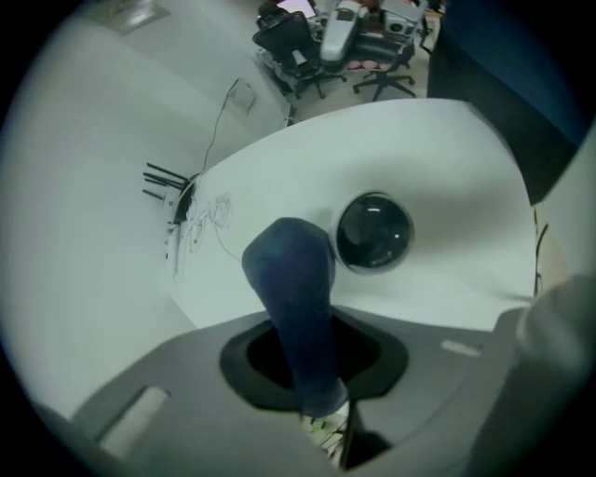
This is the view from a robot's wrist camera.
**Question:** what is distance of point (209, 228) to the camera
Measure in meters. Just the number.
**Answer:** 0.380

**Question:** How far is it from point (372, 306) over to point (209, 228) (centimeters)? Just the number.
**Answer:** 45.0

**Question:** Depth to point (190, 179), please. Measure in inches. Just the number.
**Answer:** 20.3

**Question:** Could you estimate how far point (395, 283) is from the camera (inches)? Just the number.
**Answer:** 6.5

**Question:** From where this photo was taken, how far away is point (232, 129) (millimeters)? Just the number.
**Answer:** 726

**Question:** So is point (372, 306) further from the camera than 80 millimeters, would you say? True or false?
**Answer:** True

